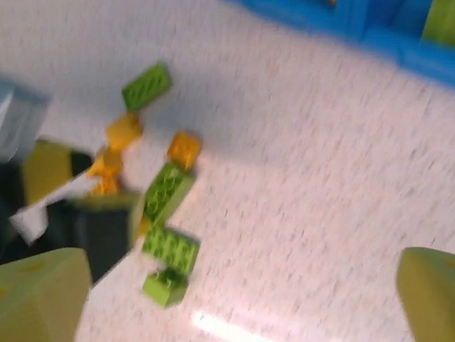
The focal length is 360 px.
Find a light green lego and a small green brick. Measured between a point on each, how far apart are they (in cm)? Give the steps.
Light green lego: pixel (165, 286), depth ≈ 34.5 cm
Small green brick: pixel (167, 245), depth ≈ 37.6 cm
Gap in the image plane ≈ 3.1 cm
Depth gap = 37.6 − 34.5 = 3.1 cm
Straight-line distance = √(gap in the image plane² + depth gap²) = √(3.1² + 3.1²) = 4.4 cm
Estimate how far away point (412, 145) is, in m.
0.300
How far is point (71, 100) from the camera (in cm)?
49.6
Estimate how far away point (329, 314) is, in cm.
30.5
